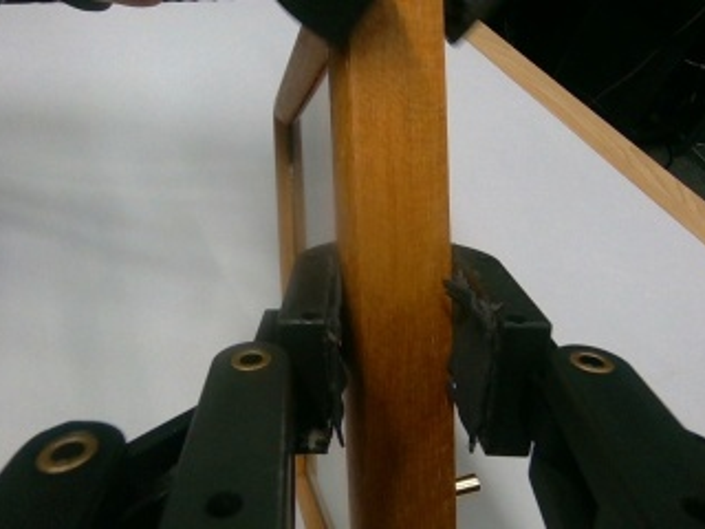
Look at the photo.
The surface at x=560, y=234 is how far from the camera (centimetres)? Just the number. 35.1
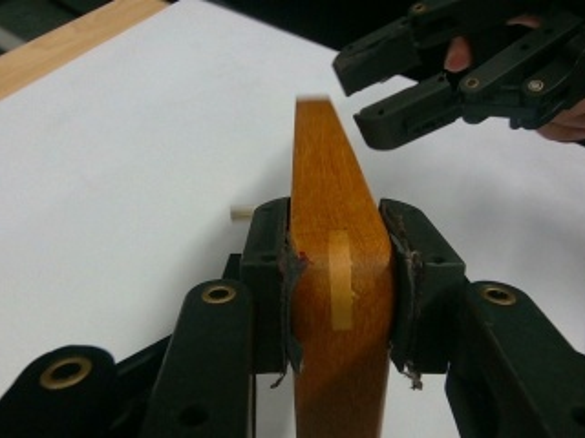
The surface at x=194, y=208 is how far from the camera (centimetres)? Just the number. 30.4
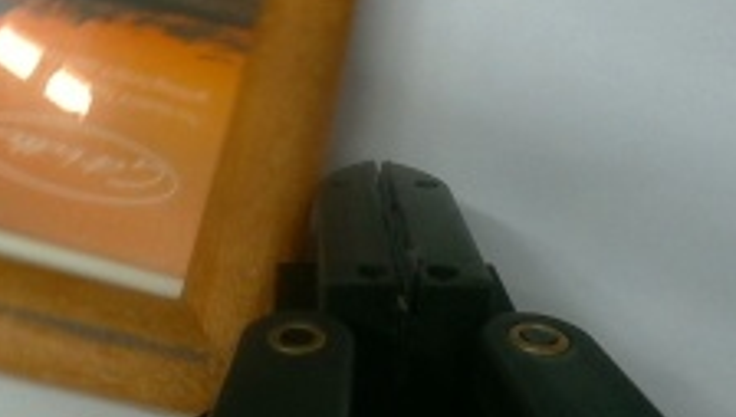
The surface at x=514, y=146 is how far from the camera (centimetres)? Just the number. 12.6
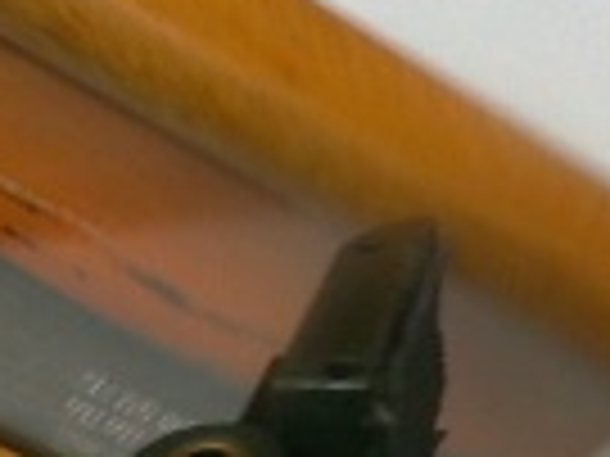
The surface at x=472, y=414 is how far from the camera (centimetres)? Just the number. 12.9
